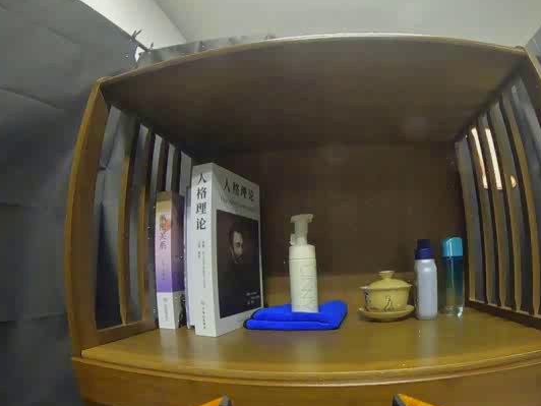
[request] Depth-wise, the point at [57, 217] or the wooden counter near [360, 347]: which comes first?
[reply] the wooden counter near [360, 347]
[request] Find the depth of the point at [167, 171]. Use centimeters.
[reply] 57.9 cm
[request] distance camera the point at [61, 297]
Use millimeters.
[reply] 809 mm
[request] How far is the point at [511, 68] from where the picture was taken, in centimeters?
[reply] 30.1 cm
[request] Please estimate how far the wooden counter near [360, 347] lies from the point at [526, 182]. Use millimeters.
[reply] 311 mm
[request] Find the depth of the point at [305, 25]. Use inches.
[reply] 69.2 in
